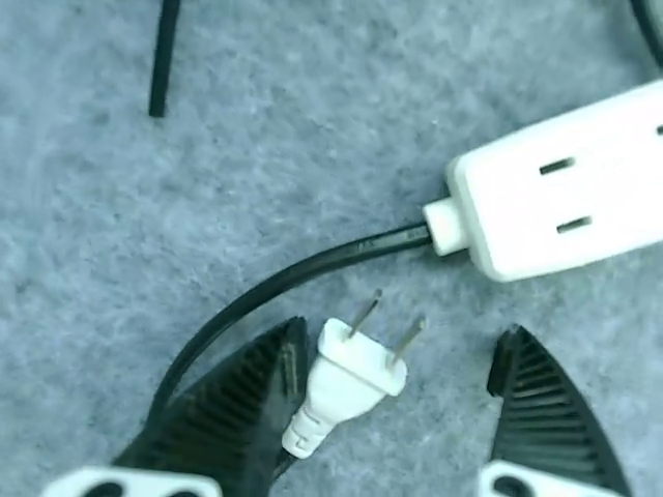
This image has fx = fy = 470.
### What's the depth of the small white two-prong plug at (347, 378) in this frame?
The depth is 4.6 inches.

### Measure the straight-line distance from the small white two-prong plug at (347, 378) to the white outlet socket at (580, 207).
About 2.6 inches apart.

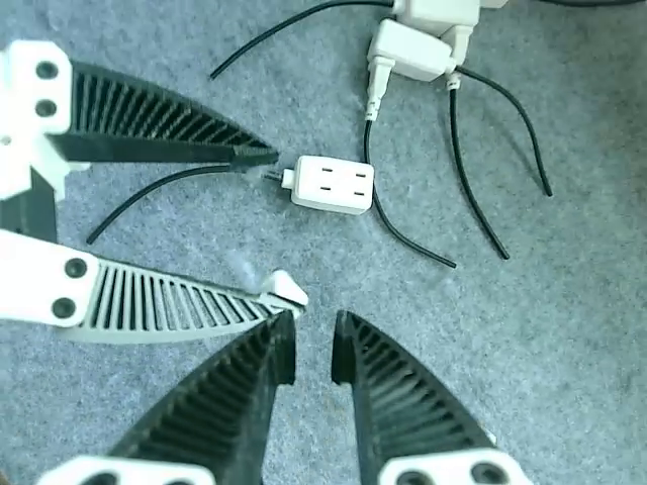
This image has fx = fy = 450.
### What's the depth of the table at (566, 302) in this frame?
The depth is 13.7 inches.

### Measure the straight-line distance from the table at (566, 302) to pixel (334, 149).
About 8.3 inches apart.

